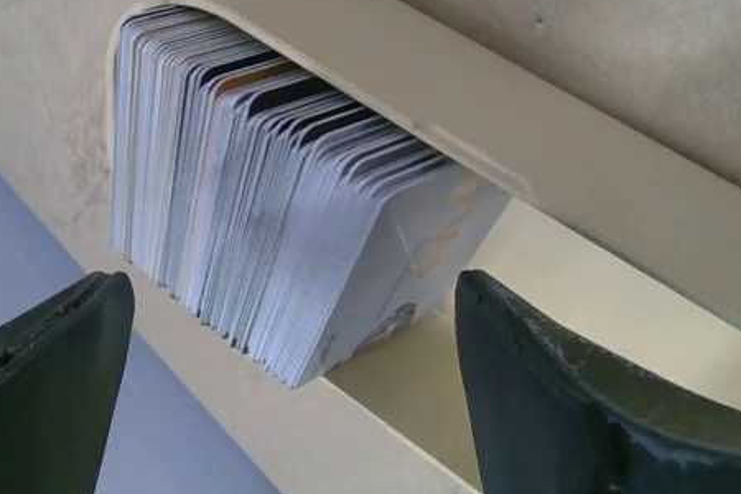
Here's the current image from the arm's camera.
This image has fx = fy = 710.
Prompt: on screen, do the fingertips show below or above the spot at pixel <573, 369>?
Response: The fingertips appear above the spot at pixel <573, 369> in the image.

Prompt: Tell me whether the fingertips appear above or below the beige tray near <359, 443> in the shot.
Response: In the shot, the fingertips are above the beige tray near <359, 443>.

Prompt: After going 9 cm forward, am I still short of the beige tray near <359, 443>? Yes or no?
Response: no

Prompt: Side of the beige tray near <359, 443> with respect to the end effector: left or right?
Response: Should be right.

